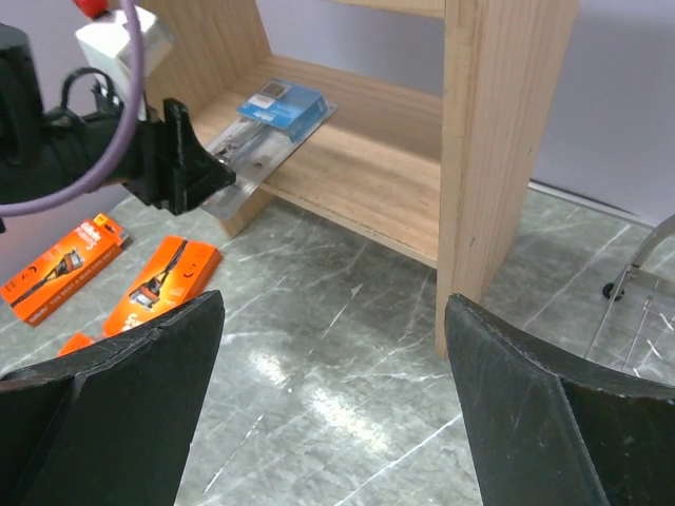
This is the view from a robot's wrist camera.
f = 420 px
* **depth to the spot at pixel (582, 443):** 6.1 cm.
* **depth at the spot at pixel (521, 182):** 42.5 cm.
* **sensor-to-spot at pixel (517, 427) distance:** 8.4 cm.
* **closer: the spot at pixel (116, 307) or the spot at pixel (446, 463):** The spot at pixel (446, 463).
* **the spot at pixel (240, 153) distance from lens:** 46.9 cm.
